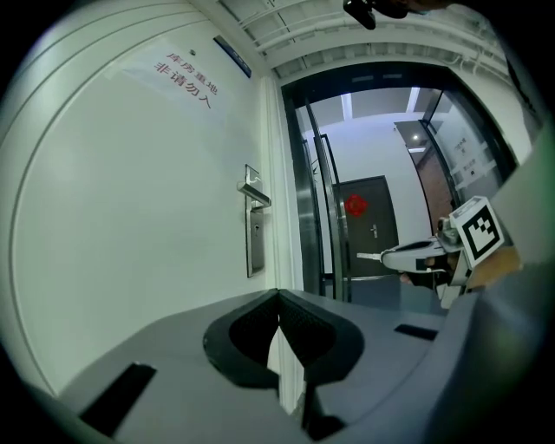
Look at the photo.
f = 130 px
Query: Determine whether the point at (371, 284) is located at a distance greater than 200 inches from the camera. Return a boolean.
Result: false
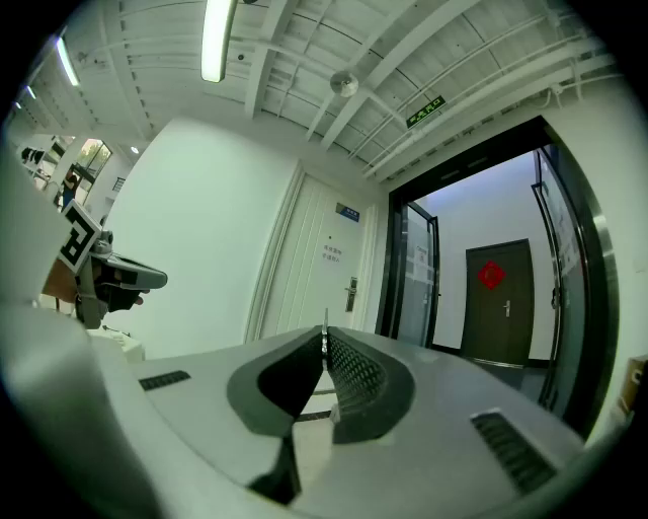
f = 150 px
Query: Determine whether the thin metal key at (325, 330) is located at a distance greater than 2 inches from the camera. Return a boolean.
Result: true
